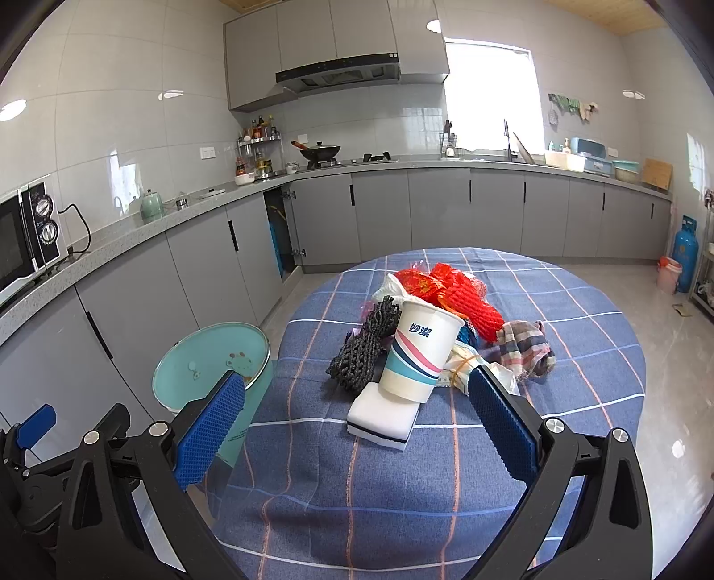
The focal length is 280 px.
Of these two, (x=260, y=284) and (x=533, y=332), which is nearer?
(x=533, y=332)

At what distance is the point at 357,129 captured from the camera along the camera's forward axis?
205.4 cm

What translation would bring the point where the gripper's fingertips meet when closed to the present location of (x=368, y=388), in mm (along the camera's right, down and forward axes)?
(13, 55, 127)

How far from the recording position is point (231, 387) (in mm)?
98

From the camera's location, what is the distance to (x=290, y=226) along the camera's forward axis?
6.520 feet

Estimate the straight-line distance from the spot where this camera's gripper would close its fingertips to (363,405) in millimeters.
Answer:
125

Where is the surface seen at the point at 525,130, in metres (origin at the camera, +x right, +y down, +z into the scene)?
(1.544, -1.463, 1.797)

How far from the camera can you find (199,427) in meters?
0.07

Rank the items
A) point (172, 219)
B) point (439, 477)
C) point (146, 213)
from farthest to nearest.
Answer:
point (146, 213)
point (172, 219)
point (439, 477)

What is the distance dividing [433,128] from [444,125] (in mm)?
105

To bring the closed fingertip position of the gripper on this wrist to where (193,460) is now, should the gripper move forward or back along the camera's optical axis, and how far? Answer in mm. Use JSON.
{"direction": "back", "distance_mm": 66}

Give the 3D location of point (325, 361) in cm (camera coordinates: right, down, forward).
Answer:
(-3.4, 8.5, 34.1)

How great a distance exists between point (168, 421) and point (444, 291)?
0.95 meters

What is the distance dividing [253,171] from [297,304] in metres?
1.29

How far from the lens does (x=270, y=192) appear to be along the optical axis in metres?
1.88

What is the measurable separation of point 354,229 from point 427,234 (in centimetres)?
52.7

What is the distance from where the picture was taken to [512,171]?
1.55 m

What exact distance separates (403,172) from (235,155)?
141.5cm

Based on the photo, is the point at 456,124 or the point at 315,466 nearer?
the point at 315,466

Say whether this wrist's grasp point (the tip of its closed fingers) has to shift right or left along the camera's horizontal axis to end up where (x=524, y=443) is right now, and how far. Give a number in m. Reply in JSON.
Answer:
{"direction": "right", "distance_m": 0.049}

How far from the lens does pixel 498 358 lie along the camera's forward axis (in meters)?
0.31

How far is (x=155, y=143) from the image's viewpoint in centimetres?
112.9

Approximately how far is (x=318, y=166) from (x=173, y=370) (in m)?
1.90

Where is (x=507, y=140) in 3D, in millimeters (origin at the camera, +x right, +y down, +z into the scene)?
(1291, -1282, 1793)

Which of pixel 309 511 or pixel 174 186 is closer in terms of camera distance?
pixel 309 511

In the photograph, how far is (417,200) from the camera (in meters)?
1.77

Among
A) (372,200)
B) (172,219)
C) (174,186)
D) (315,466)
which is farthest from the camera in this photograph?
(372,200)
